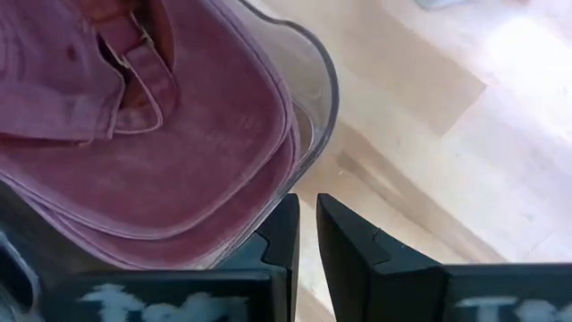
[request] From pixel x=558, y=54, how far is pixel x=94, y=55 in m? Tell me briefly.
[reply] My estimate is 0.281 meters.
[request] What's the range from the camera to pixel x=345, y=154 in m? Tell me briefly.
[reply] It's about 0.197 meters away.
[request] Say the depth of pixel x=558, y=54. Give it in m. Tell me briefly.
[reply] The camera is 0.173 meters from pixel x=558, y=54.
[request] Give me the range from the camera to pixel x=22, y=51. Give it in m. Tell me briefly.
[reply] Around 0.189 meters.
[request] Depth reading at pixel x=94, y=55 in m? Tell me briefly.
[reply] It's roughly 0.178 meters from the lens.
